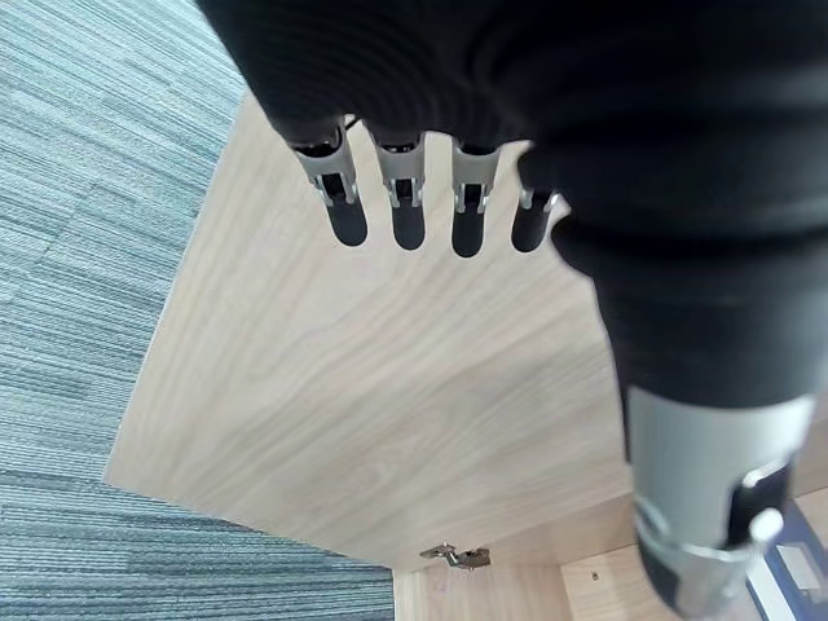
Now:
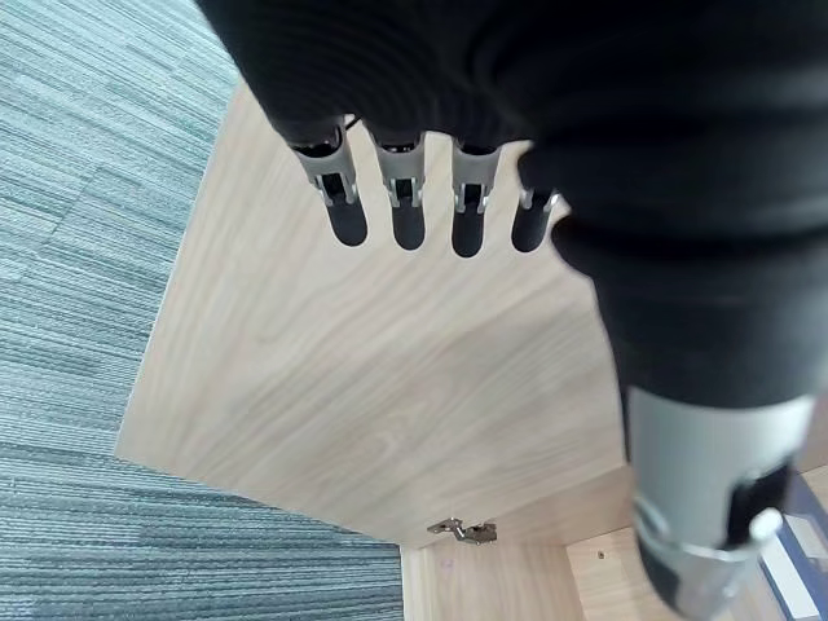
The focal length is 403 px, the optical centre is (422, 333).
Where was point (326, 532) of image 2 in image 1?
[317, 555]
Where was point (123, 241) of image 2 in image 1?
[117, 259]
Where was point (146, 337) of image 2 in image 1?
[140, 357]
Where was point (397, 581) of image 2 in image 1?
[389, 605]
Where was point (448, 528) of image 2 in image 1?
[441, 553]
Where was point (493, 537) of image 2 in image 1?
[486, 562]
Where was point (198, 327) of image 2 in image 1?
[190, 363]
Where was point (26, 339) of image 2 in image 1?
[16, 361]
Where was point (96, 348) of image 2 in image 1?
[87, 370]
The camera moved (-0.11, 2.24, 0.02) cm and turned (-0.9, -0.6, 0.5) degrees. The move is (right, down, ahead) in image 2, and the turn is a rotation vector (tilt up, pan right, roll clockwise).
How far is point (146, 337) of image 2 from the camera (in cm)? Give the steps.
Match in image 1: (140, 357)
Lens distortion: small
Corrected for the turn = (140, 357) rotated by (0.9, 0.6, -0.5) degrees = (147, 353)
Disparity in y = 353 - 337 = 16 px
Pixels from centre = 353 - 333 = 20 px
Depth = (focal length * move down - pixels from centre * move ahead) / disparity = (403 * 2.24 - 20 * 0.02) / 16 = (902.72 - 0.4) / 16 = 902.32 / 16 = 56.4 cm
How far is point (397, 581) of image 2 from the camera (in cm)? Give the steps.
Match in image 1: (389, 605)
Lens distortion: small
Corrected for the turn = (389, 605) rotated by (0.9, 0.6, -0.5) degrees = (396, 596)
Disparity in y = 596 - 581 = 15 px
Pixels from centre = 596 - 333 = 263 px
Depth = (focal length * move down - pixels from centre * move ahead) / disparity = (403 * 2.24 - 263 * 0.02) / 15 = (902.72 - 5.26) / 15 = 897.46 / 15 = 59.8 cm
